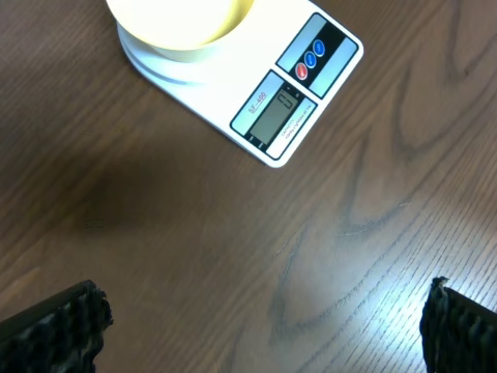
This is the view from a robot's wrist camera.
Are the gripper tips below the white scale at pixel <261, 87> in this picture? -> Yes.
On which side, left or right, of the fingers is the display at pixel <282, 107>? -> Right.
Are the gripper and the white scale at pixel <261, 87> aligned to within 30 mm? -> Yes.
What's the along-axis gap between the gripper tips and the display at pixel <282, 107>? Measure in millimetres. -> 240 mm.
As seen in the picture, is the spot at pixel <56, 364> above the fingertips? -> No.
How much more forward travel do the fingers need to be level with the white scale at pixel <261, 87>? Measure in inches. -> 9.7 in.
